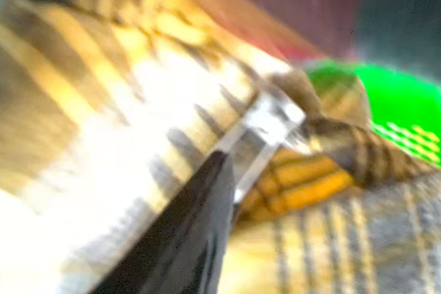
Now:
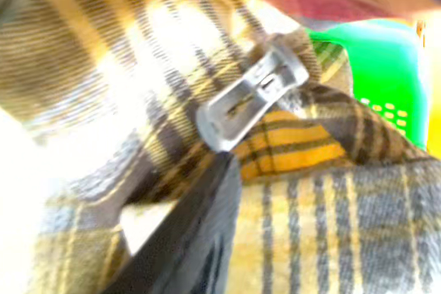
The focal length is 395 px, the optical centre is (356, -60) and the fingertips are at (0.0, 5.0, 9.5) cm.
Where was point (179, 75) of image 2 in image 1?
[179, 131]
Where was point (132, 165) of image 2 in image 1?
[136, 228]
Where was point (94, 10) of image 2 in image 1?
[79, 80]
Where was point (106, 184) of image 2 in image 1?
[110, 248]
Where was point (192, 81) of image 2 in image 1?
[192, 135]
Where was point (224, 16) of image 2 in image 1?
[216, 67]
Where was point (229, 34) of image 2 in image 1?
[225, 84]
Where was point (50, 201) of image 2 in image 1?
[63, 268]
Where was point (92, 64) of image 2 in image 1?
[80, 132]
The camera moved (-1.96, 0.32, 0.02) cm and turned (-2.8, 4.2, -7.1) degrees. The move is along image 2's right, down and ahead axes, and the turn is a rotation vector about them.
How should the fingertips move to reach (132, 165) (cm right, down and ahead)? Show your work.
In image 1: (136, 228)
Lens distortion: small
Without the rotation = (136, 228) rotated by (2.8, -4.2, 7.1) degrees = (71, 181)
Parallax in x = 71 − 132 = -61 px
Pixels from centre = 71 − 356 = -285 px
Depth = (focal length × move right − pixels from centre × move ahead) ÷ parallax = (395 × (-1.96) − (-285) × 0.02) ÷ (-61) = (-774.2 − (-5.7)) ÷ (-61) = -768.5 ÷ (-61) = 12.6 cm
Right of the camera ≈ -7.2 cm
Down from the camera ≈ 6.7 cm
Offset = (right, down, depth) − fingertips = (-7.2, 6.7, 12.6) − (0.0, 5.0, 9.5) = (-7.2, 1.7, 3.1) cm
Would the fingertips close on that exact spot? no
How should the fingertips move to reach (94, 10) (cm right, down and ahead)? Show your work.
In image 1: (79, 80)
Lens distortion: small
Without the rotation = (79, 80) rotated by (2.8, -4.2, 7.1) degrees = (23, 28)
Parallax in x = 23 − 94 = -71 px
Pixels from centre = 23 − 356 = -333 px
Depth = (focal length × move right − pixels from centre × move ahead) ÷ parallax = (395 × (-1.96) − (-333) × 0.02) ÷ (-71) = (-774.2 − (-6.66)) ÷ (-71) = -767.54 ÷ (-71) = 10.8 cm
Right of the camera = (x − centre x) × depth ÷ focal length = (94 − 356) × 10.8 ÷ 395 = -7.2 cm
Down from the camera = (y − centre y) × depth ÷ focal length = (10 − (-60)) × 10.8 ÷ 395 = 1.9 cm
Offset = (right, down, depth) − fingertips = (-7.2, 1.9, 10.8) − (0.0, 5.0, 9.5) = (-7.2, -3.1, 1.3) cm
Would the fingertips close on that exact spot? no
